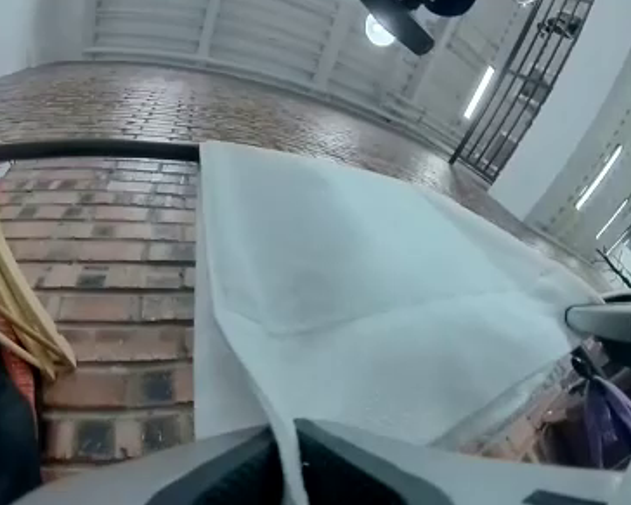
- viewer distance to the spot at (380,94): 4.65 metres
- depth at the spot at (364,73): 4.30 metres
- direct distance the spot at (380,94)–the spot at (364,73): 0.52 metres
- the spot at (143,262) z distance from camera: 0.38 metres
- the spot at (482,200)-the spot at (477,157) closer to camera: the spot at (482,200)
